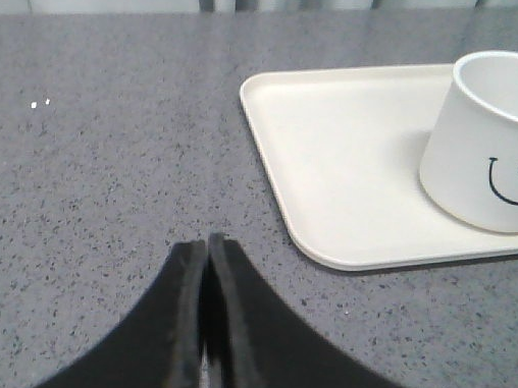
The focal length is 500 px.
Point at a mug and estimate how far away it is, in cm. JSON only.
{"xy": [475, 165], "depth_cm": 31.1}
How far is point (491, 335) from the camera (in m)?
0.273
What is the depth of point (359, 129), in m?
0.413
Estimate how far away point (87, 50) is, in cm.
49.9
